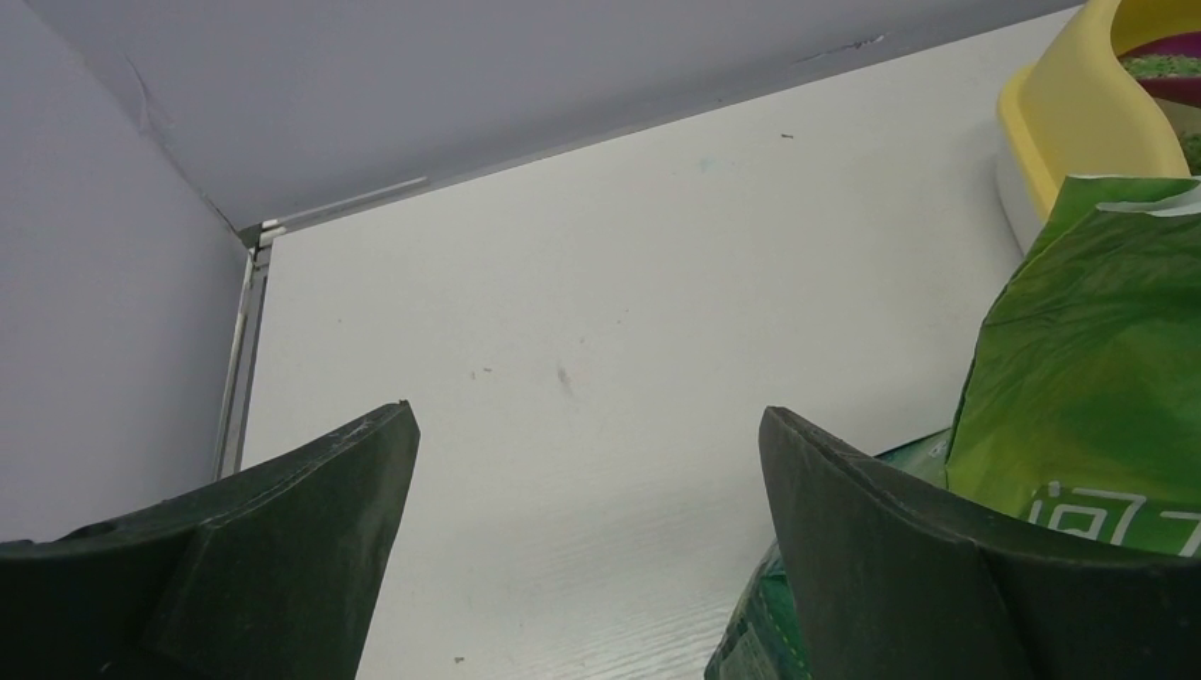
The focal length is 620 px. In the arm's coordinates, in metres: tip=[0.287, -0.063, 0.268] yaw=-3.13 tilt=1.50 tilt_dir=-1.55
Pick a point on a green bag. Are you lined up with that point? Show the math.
Green bag: pixel (1078, 418)
Where the gripper would land if it went straight down: (678, 630)
Gap right in the picture ≈ 0.137 m
Gap up in the picture ≈ 0.015 m
Picture right, in the arm's axes = (cos(yaw), sin(yaw)) = (cos(-3.13), sin(-3.13)) = (-1.000, -0.012)
Picture up, in the arm's axes = (-sin(yaw), cos(yaw)) = (0.012, -1.000)
Move = gap right * picture right + gap up * picture up = 0.137 * (-1.000, -0.012) + 0.015 * (0.012, -1.000) = (-0.137, -0.017) m
Goal = tip + move = (0.287, -0.063) + (-0.137, -0.017) = (0.150, -0.080) m
Distance to move = sqrt((-0.137)^2 + (-0.017)^2) = 0.138 m
Lined up (within 0.02 m)? 0.138 >= 0.02, so no
